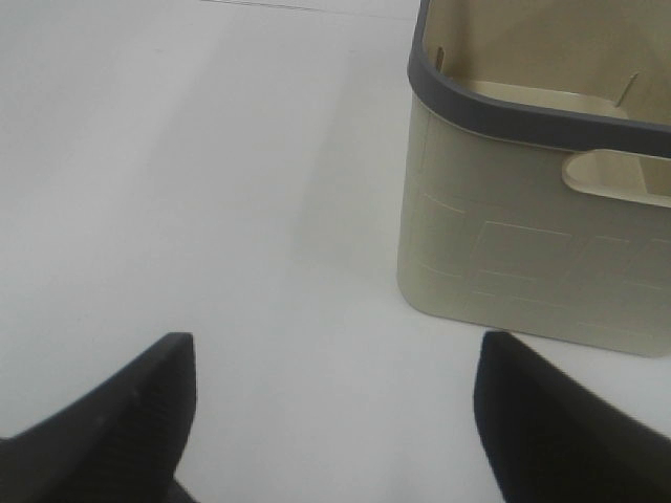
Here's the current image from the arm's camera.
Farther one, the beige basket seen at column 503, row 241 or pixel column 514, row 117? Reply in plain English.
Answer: The beige basket seen at column 503, row 241, it's more distant.
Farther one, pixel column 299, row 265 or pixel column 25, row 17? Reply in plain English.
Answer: Pixel column 25, row 17, it's more distant.
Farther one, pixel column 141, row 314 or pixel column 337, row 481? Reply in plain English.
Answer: Pixel column 141, row 314, it's more distant.
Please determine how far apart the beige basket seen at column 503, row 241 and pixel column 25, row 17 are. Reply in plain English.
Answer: The distance is about 64 cm.
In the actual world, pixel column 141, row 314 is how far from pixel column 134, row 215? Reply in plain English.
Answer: Looks like 10 cm.
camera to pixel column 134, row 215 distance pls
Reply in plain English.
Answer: Roughly 45 cm.
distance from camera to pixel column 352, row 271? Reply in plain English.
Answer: Around 43 cm.
